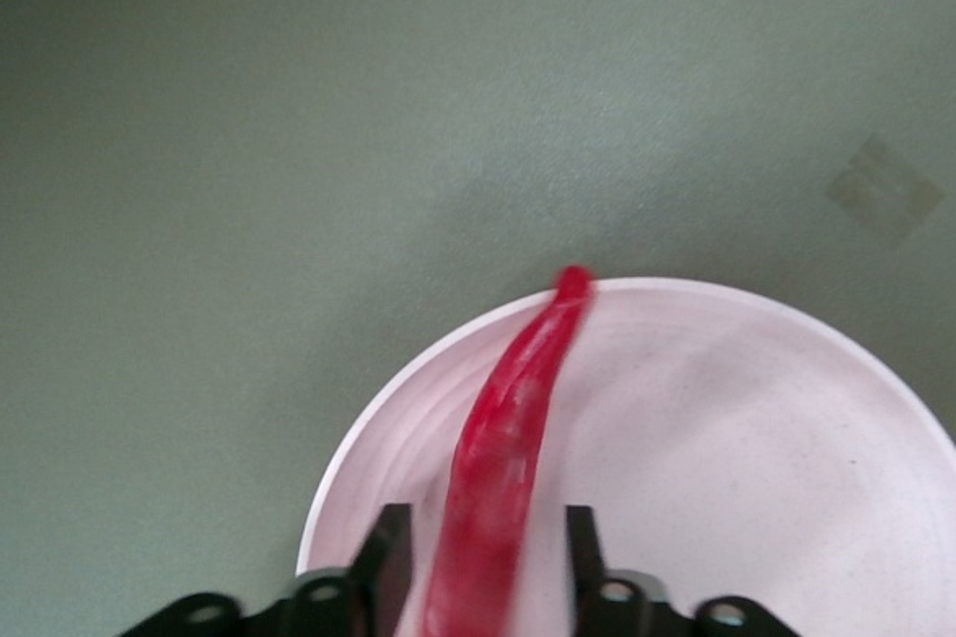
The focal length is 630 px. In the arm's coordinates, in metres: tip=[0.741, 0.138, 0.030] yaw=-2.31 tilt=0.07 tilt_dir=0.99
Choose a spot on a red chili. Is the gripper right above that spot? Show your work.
Red chili: pixel (497, 450)
Going straight down, the gripper lands at: (497, 503)
Gap right in the picture ≈ 0.001 m
Gap up in the picture ≈ 0.017 m
Picture right, in the arm's axes = (cos(yaw), sin(yaw)) = (cos(-2.31), sin(-2.31)) = (-0.674, -0.739)
Picture up, in the arm's axes = (-sin(yaw), cos(yaw)) = (0.739, -0.674)
Move = gap right × picture right + gap up × picture up = 0.001 × (-0.674, -0.739) + 0.017 × (0.739, -0.674) = (0.012, -0.012) m
New position = tip + move = (0.741, 0.138) + (0.012, -0.012) = (0.753, 0.126) m
Length of the move = √(0.012² + (-0.012)²) = 0.017 m
Lined up (within 0.02 m)? 0.017 < 0.02, so yes
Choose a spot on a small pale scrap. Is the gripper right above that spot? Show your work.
Small pale scrap: pixel (881, 189)
Going straight down, the gripper lands at: (497, 503)
Gap right in the picture ≈ 0.116 m
Gap up in the picture ≈ 0.091 m
Picture right, in the arm's axes = (cos(yaw), sin(yaw)) = (cos(-2.31), sin(-2.31)) = (-0.674, -0.739)
Picture up, in the arm's axes = (-sin(yaw), cos(yaw)) = (0.739, -0.674)
Move = gap right × picture right + gap up × picture up = 0.116 × (-0.674, -0.739) + 0.091 × (0.739, -0.674) = (-0.011, -0.147) m
New position = tip + move = (0.741, 0.138) + (-0.011, -0.147) = (0.730, -0.009) m
Length of the move = √((-0.011)² + (-0.147)²) = 0.147 m
Lined up (within 0.02 m)? 0.147 ≥ 0.02, so no
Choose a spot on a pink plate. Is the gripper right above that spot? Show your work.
Pink plate: pixel (751, 456)
Going straight down, the gripper lands at: (497, 503)
Gap right in the picture ≈ 0.076 m
Gap up in the picture ≈ 0.011 m
Picture right, in the arm's axes = (cos(yaw), sin(yaw)) = (cos(-2.31), sin(-2.31)) = (-0.674, -0.739)
Picture up, in the arm's axes = (-sin(yaw), cos(yaw)) = (0.739, -0.674)
Move = gap right × picture right + gap up × picture up = 0.076 × (-0.674, -0.739) + 0.011 × (0.739, -0.674) = (-0.043, -0.064) m
New position = tip + move = (0.741, 0.138) + (-0.043, -0.064) = (0.698, 0.074) m
Length of the move = √((-0.043)² + (-0.064)²) = 0.077 m
Lined up (within 0.02 m)? 0.077 ≥ 0.02, so no
